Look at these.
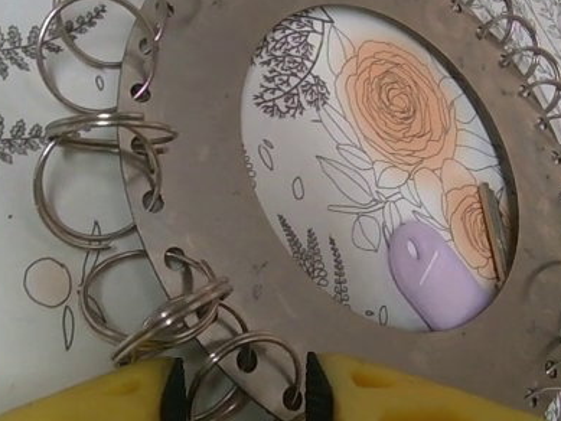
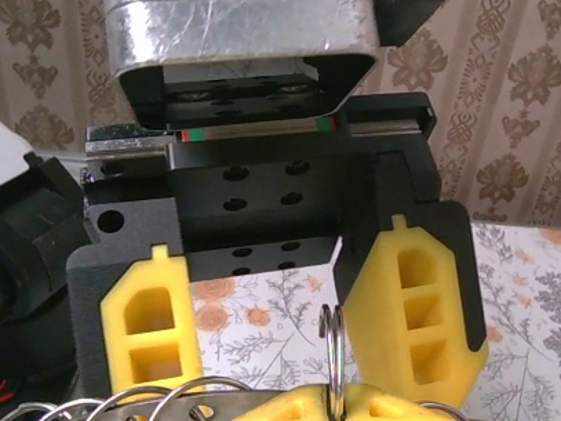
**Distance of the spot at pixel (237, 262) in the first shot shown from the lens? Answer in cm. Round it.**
Approx. 11 cm.

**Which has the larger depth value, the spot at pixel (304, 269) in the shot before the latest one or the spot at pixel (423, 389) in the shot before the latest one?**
The spot at pixel (304, 269) in the shot before the latest one.

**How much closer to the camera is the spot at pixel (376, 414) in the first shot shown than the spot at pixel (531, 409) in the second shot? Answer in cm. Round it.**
32 cm.

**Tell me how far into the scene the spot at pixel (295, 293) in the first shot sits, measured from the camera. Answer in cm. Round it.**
Approx. 12 cm.

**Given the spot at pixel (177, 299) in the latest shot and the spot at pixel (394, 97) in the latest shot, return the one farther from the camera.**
The spot at pixel (394, 97) in the latest shot.

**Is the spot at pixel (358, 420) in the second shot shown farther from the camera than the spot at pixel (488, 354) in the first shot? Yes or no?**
No.

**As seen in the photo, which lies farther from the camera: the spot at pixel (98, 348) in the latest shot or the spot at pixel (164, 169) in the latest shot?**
The spot at pixel (164, 169) in the latest shot.

